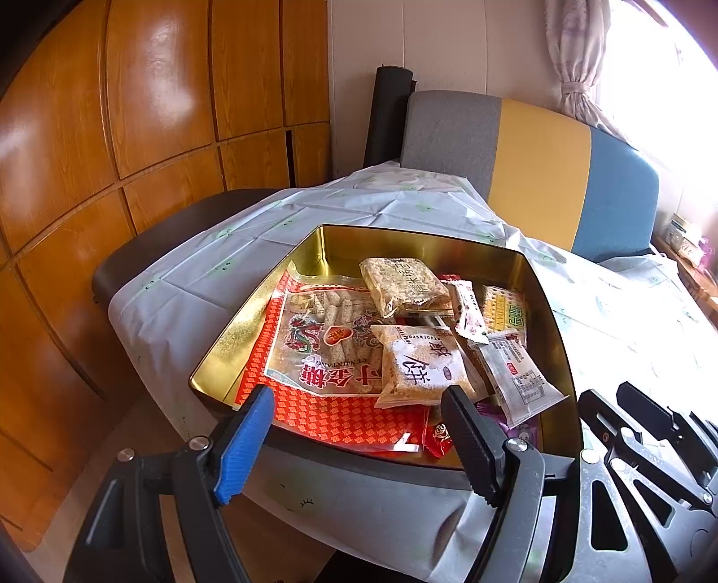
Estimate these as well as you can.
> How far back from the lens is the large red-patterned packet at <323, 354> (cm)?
23
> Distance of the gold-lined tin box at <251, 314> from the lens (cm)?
24
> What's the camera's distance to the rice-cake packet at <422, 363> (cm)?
19
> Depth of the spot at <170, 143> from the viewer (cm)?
57
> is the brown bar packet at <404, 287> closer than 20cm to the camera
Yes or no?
No.
